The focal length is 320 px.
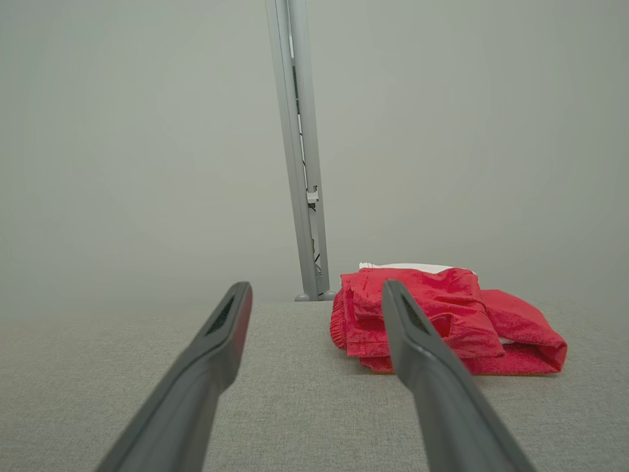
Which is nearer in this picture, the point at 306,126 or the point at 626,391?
the point at 626,391

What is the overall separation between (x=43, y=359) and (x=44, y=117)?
546 mm

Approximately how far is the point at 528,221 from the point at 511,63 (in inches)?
12.53

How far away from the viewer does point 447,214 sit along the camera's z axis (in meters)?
0.700

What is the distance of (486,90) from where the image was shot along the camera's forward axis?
61.6cm

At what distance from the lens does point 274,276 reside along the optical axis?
30.72 inches

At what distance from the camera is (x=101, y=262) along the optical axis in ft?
2.574

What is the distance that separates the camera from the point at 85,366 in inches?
15.09

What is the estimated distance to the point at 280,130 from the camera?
67.6cm

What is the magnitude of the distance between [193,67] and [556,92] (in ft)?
2.326

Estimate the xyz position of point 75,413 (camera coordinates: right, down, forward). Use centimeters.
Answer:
(-23.6, 17.6, 30.7)

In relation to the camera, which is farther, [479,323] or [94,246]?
[94,246]

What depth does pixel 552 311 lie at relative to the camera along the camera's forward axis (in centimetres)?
41.5

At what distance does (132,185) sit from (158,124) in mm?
153

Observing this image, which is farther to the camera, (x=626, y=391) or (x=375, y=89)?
(x=375, y=89)

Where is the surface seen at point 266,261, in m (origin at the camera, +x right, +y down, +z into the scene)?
(-0.116, 0.062, 0.768)

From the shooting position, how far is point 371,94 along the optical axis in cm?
64.0

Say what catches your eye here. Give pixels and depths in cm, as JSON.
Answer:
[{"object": "garment", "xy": [450, 322], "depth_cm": 29.0}]
